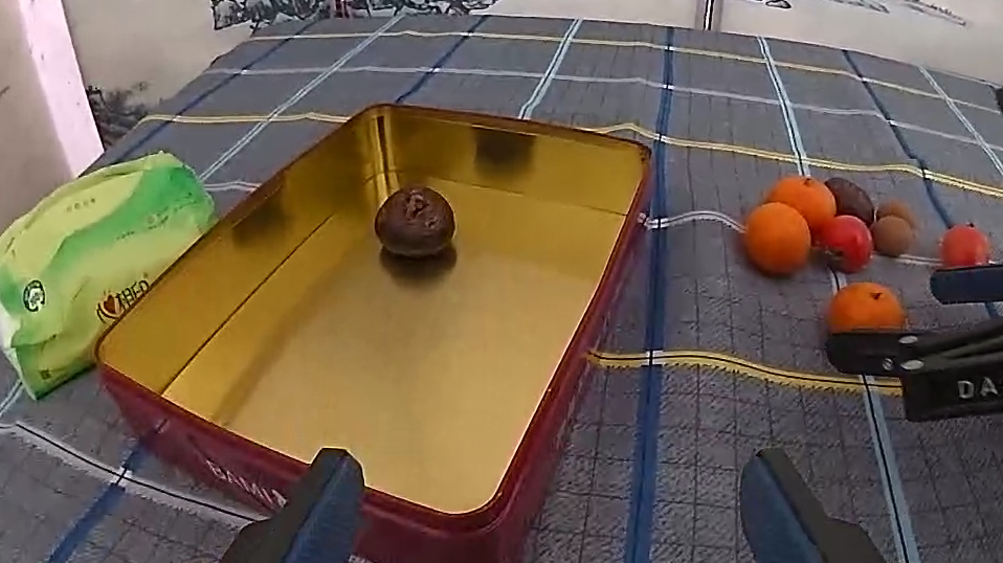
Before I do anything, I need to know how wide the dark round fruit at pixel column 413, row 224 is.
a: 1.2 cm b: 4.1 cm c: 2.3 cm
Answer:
b
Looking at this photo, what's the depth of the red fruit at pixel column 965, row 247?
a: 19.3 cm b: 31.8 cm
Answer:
b
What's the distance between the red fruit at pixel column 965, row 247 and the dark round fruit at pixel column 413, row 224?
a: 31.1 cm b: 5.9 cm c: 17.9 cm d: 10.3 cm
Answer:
a
